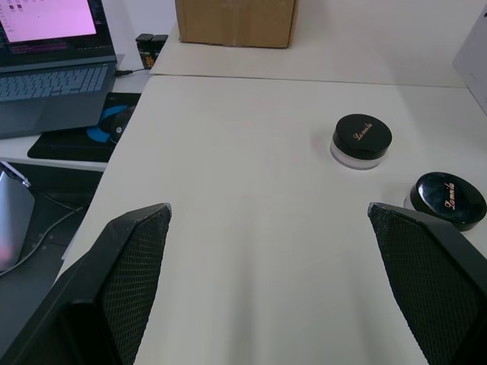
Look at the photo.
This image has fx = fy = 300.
The real width of the compacts is roughly 5 cm.
The laptop lies at roughly 69 cm from the camera.
The distance from the laptop to the compacts is 72 cm.
